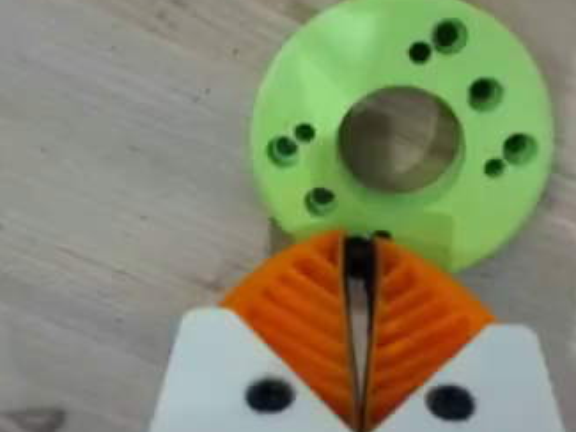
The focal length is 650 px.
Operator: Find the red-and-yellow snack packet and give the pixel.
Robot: Not in frame.
